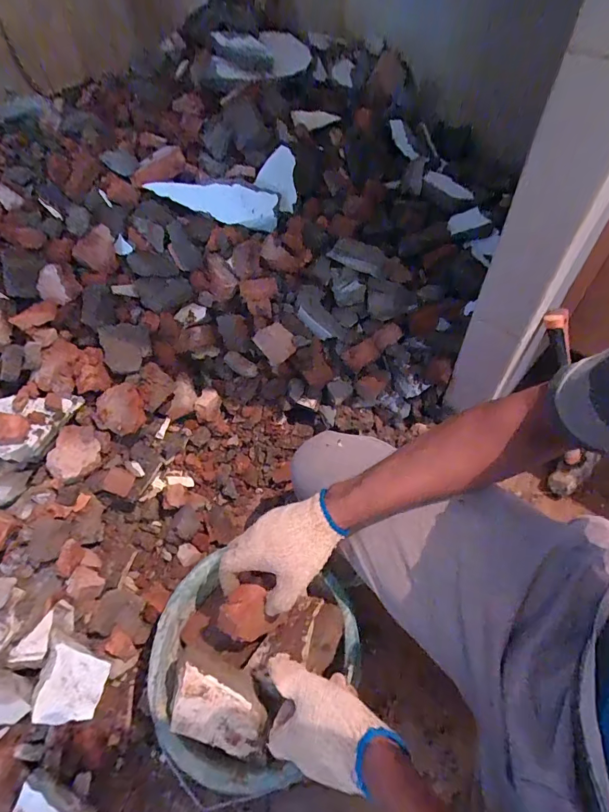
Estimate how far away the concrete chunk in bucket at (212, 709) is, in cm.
47.3
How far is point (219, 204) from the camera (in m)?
0.794
